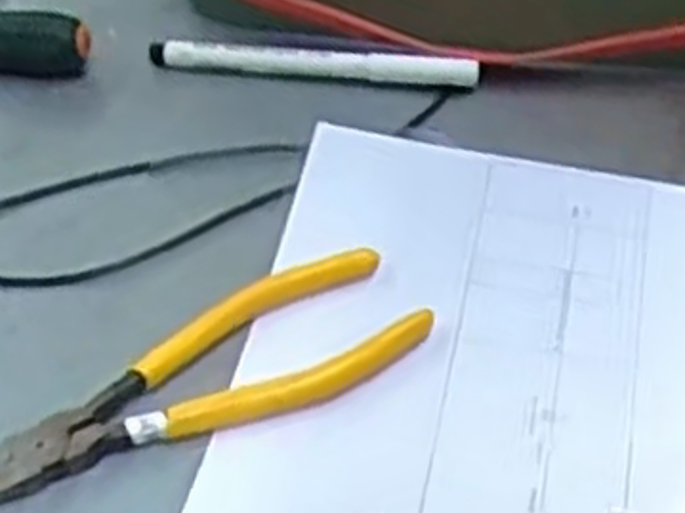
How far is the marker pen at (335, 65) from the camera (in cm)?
52.6
